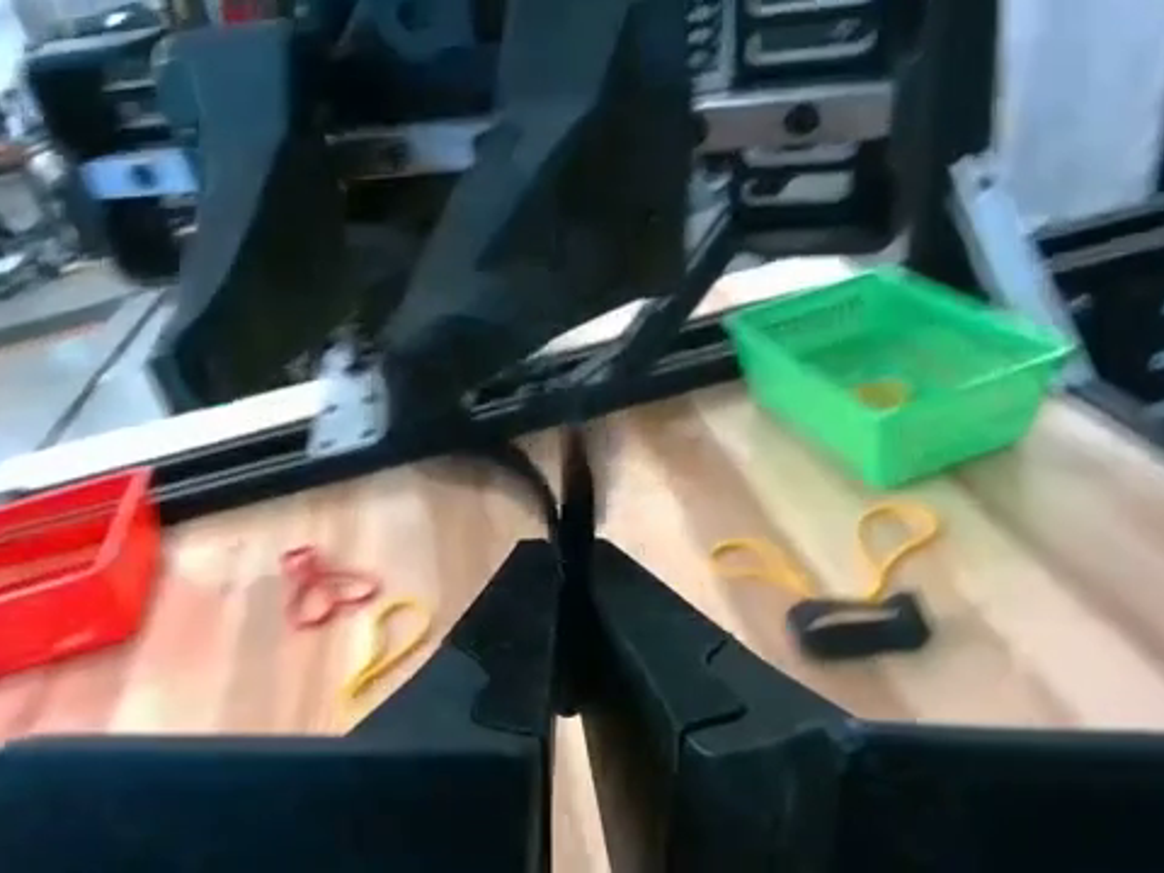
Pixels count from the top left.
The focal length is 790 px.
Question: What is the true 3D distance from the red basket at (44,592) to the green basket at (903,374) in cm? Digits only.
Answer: 51.5

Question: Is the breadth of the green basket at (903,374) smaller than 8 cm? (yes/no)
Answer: no

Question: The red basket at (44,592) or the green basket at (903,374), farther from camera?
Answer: green basket

